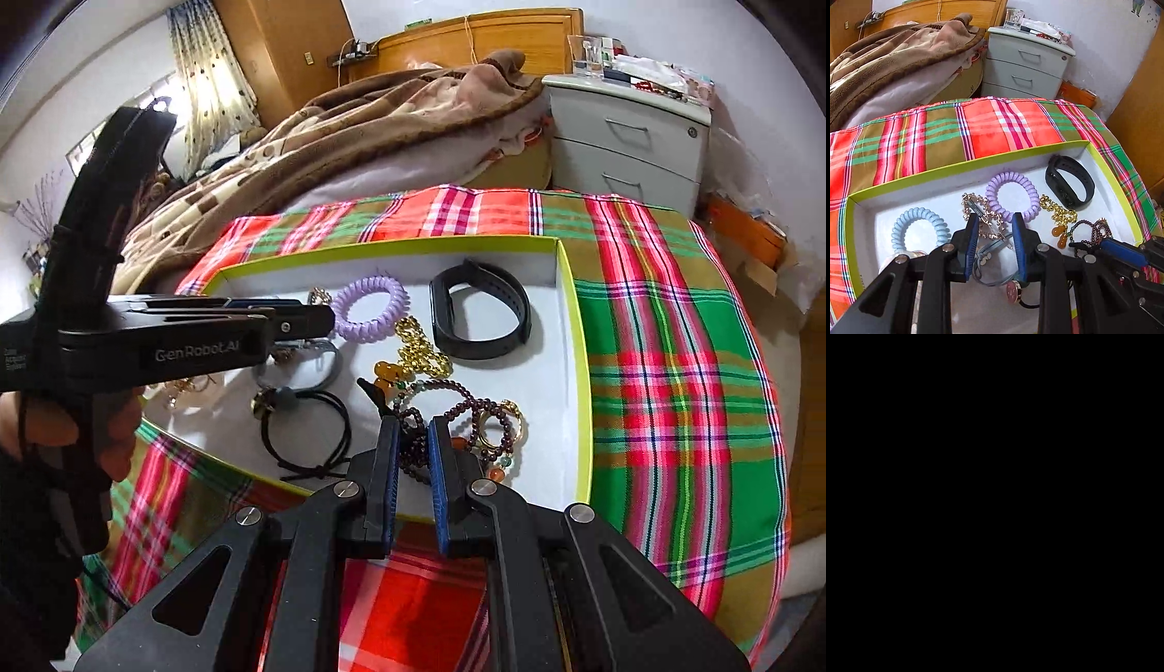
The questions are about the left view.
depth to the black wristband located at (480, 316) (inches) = 7
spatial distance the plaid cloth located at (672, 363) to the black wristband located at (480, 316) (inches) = 5
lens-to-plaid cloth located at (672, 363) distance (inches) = 5
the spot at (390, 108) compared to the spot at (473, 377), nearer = spot at (473, 377)
